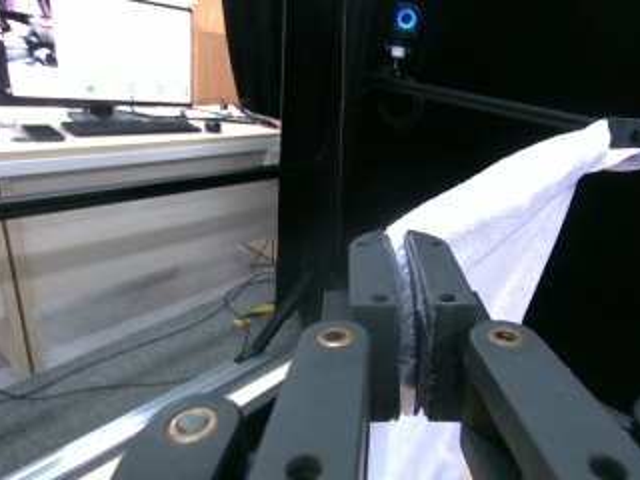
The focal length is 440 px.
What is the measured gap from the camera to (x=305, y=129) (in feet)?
4.622

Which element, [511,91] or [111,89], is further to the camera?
[111,89]

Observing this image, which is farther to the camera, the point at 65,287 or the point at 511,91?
the point at 65,287

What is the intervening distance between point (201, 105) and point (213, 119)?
31.9cm

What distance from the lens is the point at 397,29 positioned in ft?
4.064

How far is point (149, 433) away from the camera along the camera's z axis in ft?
0.177

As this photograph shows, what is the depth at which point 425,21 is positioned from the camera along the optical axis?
1.243 metres

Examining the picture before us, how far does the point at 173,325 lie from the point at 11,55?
1.038 m

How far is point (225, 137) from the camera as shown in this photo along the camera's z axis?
5.530 feet

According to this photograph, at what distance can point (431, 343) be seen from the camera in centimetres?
7.6

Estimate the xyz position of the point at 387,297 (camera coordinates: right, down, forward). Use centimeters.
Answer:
(1.2, 1.0, 7.9)

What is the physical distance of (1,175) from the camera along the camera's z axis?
1174 millimetres

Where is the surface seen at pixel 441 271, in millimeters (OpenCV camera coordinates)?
(25, 6, 87)

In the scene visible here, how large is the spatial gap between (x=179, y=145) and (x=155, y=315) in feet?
2.315

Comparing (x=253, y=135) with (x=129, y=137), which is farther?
(x=253, y=135)

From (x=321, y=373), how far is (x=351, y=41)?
4.351 feet

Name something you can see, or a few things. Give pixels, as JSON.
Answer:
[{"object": "towel", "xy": [519, 215]}]

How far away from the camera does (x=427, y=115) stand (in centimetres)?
125.1
